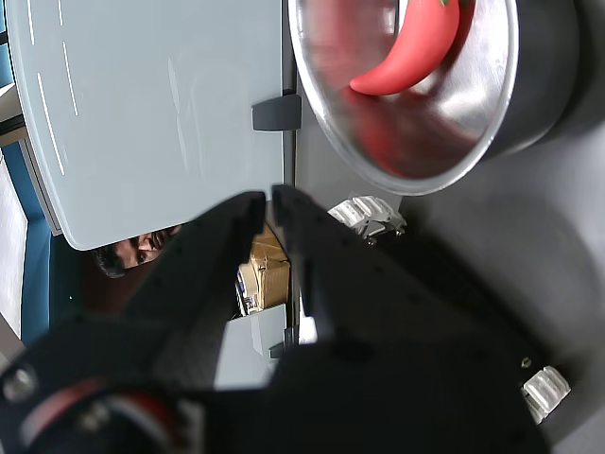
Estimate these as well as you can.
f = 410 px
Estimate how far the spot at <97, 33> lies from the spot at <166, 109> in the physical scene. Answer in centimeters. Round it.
15cm or so.

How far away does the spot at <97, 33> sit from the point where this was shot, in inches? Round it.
About 15in from the camera.

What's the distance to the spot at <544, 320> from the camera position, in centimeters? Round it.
I'd say 26cm.

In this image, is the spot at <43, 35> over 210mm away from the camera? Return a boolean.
True

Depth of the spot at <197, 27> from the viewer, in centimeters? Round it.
Approximately 44cm.

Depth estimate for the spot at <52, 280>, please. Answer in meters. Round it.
3.59m from the camera.

